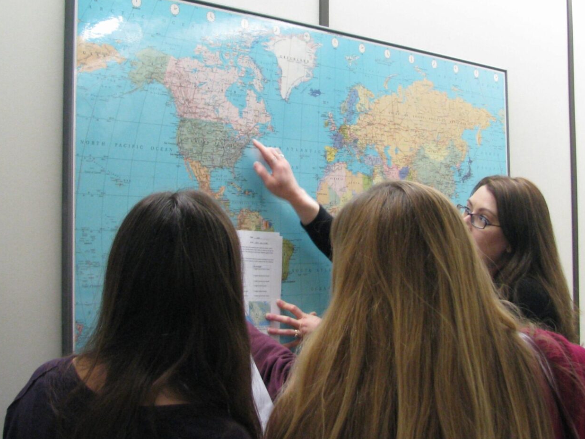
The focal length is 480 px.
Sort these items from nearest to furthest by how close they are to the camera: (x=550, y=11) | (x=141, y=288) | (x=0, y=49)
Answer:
(x=141, y=288) < (x=0, y=49) < (x=550, y=11)

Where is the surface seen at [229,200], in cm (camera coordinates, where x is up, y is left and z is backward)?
(5, 18, -137)

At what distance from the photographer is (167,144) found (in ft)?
4.22

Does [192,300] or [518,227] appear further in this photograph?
[518,227]

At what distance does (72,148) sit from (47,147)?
8cm

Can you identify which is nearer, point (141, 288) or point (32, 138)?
point (141, 288)

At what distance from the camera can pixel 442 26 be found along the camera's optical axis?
191cm

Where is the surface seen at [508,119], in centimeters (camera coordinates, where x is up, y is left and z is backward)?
(42, -91, -203)

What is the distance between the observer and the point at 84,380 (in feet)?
2.24

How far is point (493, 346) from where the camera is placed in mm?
794

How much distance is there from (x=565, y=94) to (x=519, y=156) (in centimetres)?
46

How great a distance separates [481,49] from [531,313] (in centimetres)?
116

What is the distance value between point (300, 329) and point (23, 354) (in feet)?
2.34

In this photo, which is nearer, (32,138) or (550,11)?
(32,138)

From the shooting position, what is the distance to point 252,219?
141 centimetres

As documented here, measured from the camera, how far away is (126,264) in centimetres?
73

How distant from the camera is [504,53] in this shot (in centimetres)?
206

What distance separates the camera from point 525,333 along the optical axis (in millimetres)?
871

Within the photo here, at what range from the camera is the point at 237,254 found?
0.79 metres

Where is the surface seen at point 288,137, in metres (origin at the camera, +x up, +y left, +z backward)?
(0.25, 0.01, -1.47)

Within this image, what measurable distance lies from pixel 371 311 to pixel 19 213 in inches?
35.0

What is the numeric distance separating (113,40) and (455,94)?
1233 mm

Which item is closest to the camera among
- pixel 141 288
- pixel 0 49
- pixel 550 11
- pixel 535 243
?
pixel 141 288
